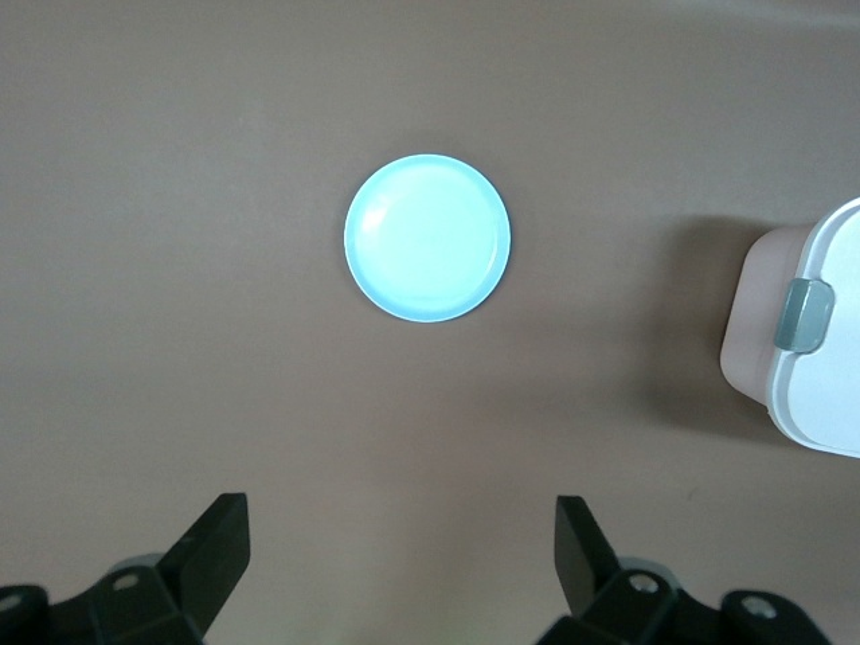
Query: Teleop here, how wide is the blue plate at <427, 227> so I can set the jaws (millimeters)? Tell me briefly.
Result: 185 mm
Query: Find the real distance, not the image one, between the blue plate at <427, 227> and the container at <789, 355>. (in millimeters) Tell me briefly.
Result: Estimated: 378 mm.
